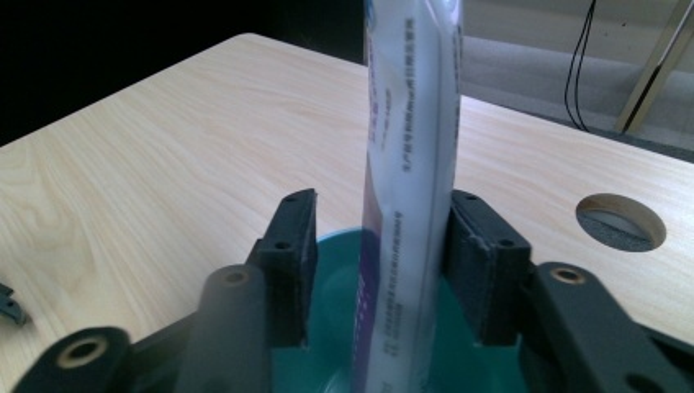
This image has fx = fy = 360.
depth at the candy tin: can't see any candy tin
